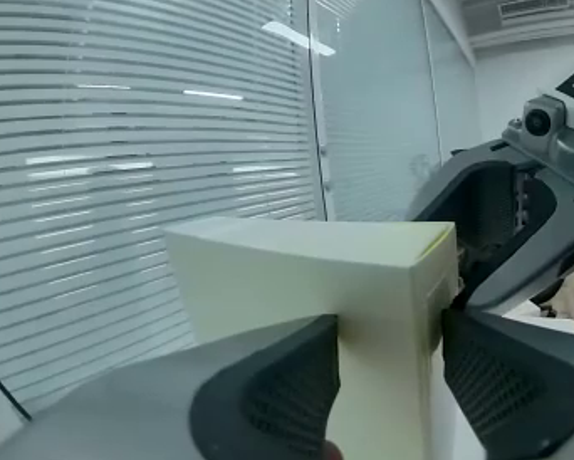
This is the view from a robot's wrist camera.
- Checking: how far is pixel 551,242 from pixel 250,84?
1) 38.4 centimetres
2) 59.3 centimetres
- 2) 59.3 centimetres
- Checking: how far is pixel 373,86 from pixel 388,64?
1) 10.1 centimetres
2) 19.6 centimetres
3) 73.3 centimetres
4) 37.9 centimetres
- 2) 19.6 centimetres
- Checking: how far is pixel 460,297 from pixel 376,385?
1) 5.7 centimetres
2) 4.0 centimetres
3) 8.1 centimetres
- 1) 5.7 centimetres
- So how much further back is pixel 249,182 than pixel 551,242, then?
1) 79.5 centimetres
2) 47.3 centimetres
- 2) 47.3 centimetres
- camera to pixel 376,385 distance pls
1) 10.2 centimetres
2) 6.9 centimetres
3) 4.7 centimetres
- 1) 10.2 centimetres
